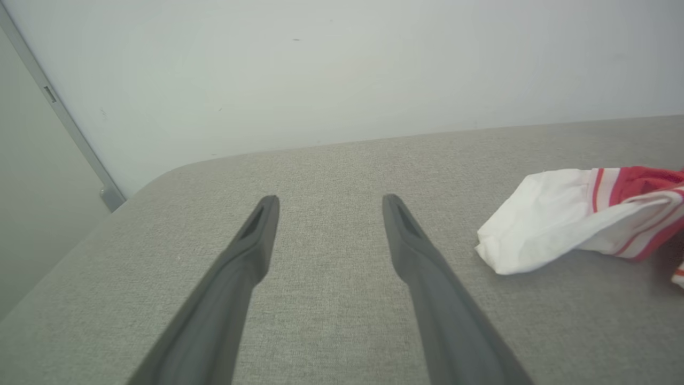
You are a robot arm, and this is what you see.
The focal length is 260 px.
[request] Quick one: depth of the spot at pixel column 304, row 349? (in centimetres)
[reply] That's 17.8 centimetres.
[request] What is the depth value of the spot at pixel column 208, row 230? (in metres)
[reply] Close to 0.294 metres.
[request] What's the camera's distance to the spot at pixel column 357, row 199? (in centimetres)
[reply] Approximately 30.0 centimetres.
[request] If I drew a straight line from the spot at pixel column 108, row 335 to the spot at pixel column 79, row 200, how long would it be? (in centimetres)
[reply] I get 67.1 centimetres.
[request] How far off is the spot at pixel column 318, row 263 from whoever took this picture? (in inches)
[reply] I'd estimate 9.1 inches.
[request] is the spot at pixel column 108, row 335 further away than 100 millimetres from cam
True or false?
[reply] True.
